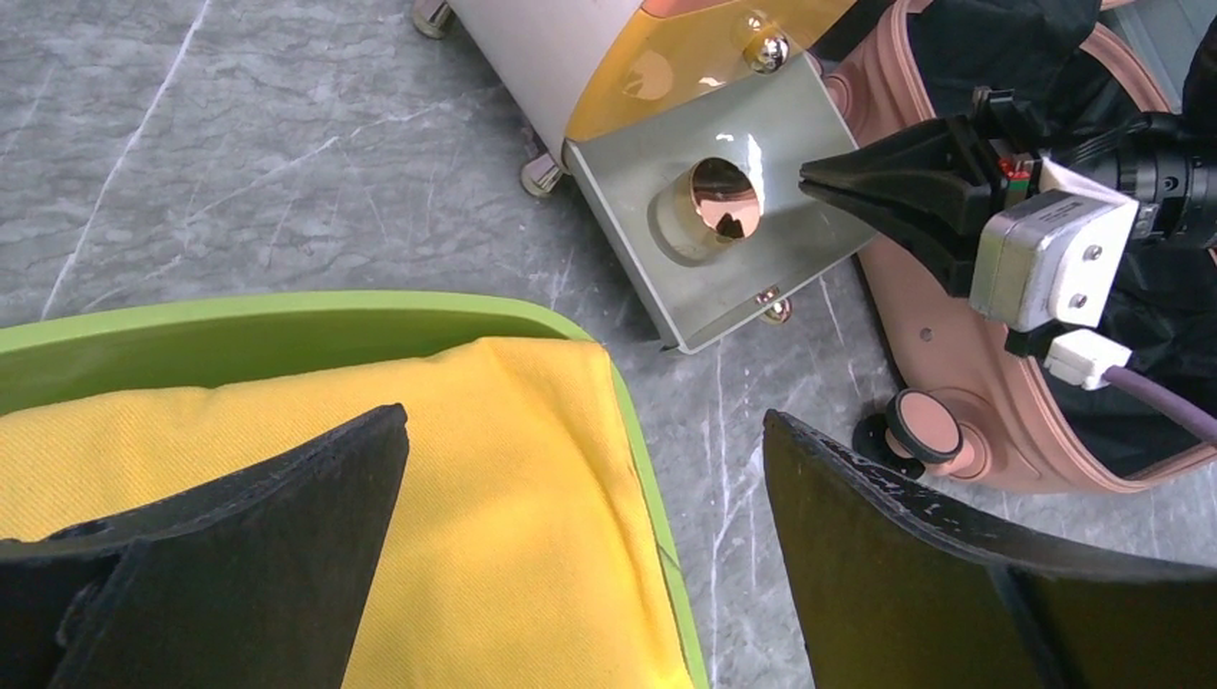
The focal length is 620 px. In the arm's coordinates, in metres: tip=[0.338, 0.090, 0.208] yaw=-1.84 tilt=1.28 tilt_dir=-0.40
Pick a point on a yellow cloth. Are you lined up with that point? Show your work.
Yellow cloth: at (474, 488)
Going straight down, the gripper lands at: (474, 486)
Error right in the picture ≈ -0.001 m
Error up in the picture ≈ -0.001 m
Picture right, in the arm's axes = (cos(yaw), sin(yaw)) = (cos(-1.84), sin(-1.84)) = (-0.266, -0.964)
Picture up, in the arm's axes = (-sin(yaw), cos(yaw)) = (0.964, -0.266)
Move = error right · picture right + error up · picture up = -0.001 · (-0.266, -0.964) + (-0.001) · (0.964, -0.266) = (-0.001, 0.001) m
Target = tip + move = (0.338, 0.090) + (-0.001, 0.001) = (0.337, 0.091) m
Length of the move = √((-0.001)² + 0.001²) = 0.001 m
Lined up (within 0.02 m)? 0.001 < 0.02, so yes
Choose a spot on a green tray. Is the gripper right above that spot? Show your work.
Green tray: at (287, 323)
Going straight down, the gripper lands at: (474, 486)
Error right in the picture ≈ -0.080 m
Error up in the picture ≈ 0.056 m
Picture right, in the arm's axes = (cos(yaw), sin(yaw)) = (cos(-1.84), sin(-1.84)) = (-0.266, -0.964)
Picture up, in the arm's axes = (-sin(yaw), cos(yaw)) = (0.964, -0.266)
Move = error right · picture right + error up · picture up = -0.080 · (-0.266, -0.964) + 0.056 · (0.964, -0.266) = (0.075, 0.062) m
Target = tip + move = (0.338, 0.090) + (0.075, 0.062) = (0.413, 0.152) m
Length of the move = √(0.075² + 0.062²) = 0.097 m
Lined up (within 0.02 m)? 0.097 ≥ 0.02, so no
